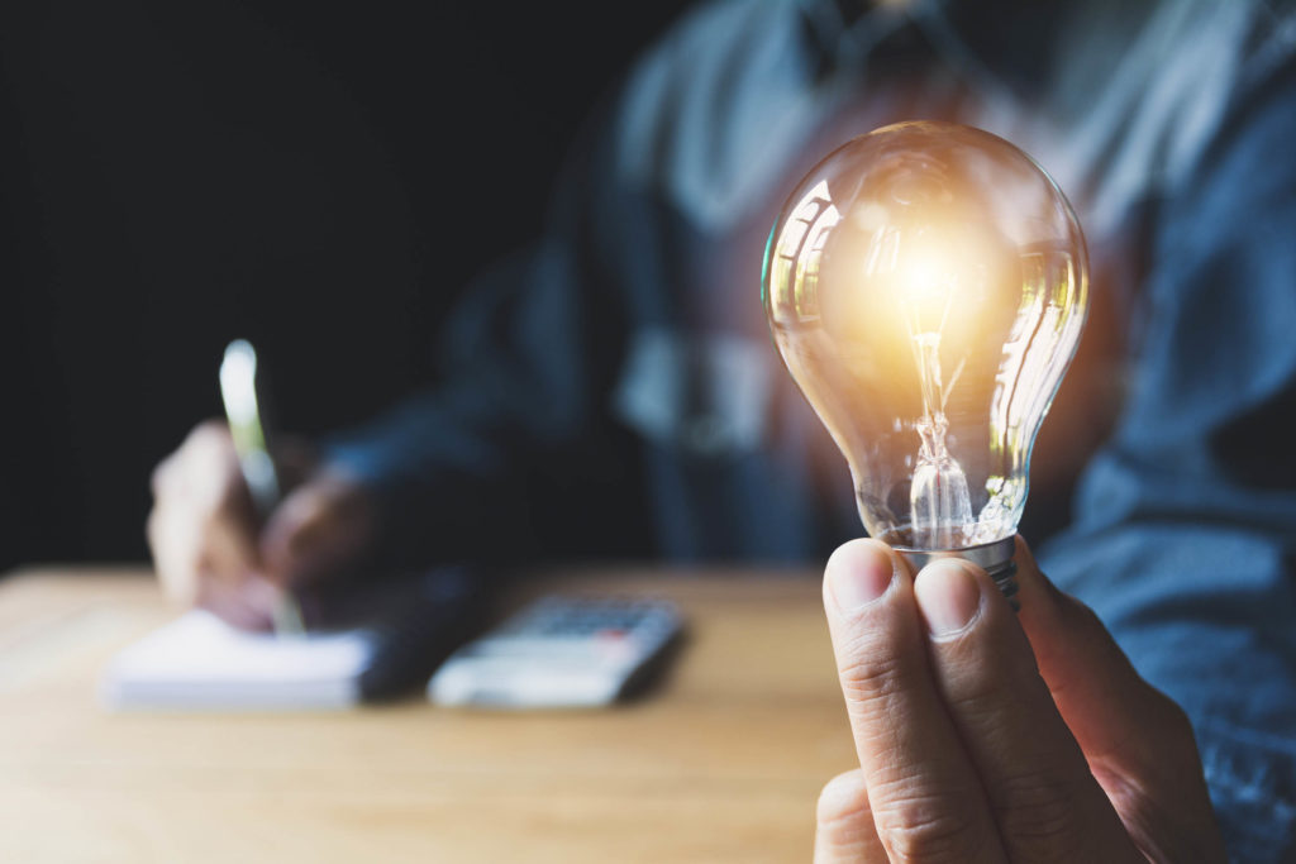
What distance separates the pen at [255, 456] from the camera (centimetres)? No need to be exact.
61 centimetres
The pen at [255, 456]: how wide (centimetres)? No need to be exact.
1 centimetre
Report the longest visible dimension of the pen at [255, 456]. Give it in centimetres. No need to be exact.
12 centimetres
